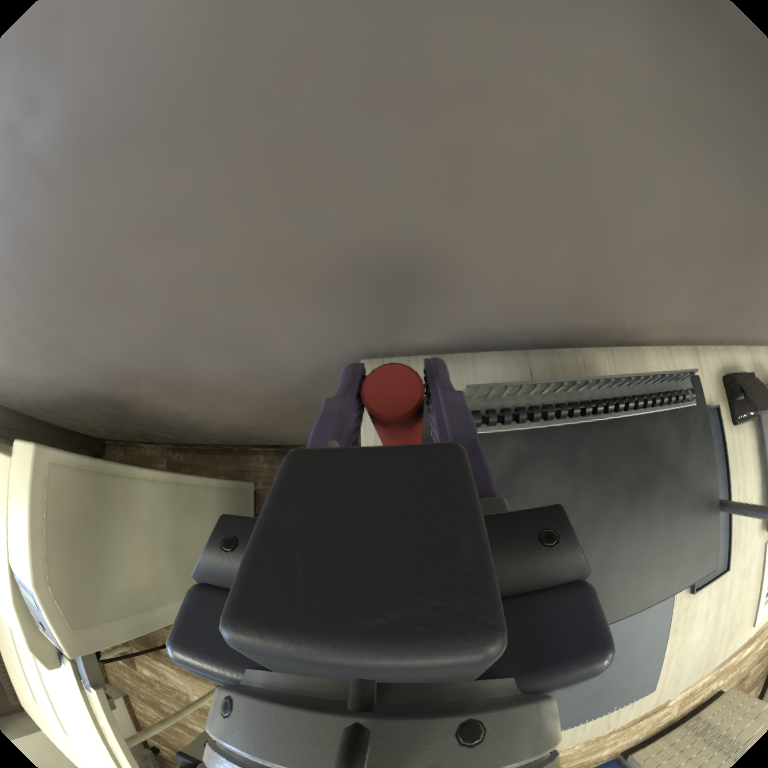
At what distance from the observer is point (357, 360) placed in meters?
0.445

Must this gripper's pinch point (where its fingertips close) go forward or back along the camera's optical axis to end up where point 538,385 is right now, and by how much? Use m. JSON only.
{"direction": "forward", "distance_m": 0.080}

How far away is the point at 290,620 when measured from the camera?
0.081 ft

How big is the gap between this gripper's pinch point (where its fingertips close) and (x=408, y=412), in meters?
0.046

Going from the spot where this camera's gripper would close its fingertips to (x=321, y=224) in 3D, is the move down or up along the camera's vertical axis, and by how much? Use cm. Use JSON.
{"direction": "up", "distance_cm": 11.2}

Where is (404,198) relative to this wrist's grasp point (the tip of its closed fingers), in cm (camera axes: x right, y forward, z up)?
(0.8, 1.7, 12.0)

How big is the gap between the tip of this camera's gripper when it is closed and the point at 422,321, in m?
0.193

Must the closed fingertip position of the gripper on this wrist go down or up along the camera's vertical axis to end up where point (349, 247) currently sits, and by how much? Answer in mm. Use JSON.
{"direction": "up", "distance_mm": 103}

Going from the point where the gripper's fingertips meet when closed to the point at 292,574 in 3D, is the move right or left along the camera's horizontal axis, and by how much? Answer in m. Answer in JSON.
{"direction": "left", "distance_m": 0.016}

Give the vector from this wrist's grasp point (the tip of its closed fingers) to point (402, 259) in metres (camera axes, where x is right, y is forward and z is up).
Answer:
(0.009, 0.078, 0.099)

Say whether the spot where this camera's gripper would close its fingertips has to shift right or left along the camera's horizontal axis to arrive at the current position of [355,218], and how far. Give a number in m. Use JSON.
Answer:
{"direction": "left", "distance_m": 0.026}

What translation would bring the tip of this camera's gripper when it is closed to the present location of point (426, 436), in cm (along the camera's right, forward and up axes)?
(3.2, 10.4, -5.2)

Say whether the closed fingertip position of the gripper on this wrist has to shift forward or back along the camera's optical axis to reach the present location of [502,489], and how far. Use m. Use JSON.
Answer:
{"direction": "forward", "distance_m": 0.082}

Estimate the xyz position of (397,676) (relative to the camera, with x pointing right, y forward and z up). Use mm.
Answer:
(1, 23, -31)

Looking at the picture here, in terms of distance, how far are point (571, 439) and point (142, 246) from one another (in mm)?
424

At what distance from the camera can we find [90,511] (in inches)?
16.28

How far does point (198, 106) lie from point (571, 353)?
0.504 metres

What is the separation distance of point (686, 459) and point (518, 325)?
0.270 metres

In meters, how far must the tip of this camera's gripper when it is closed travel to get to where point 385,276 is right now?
0.135

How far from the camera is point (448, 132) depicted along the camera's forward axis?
0.135 metres
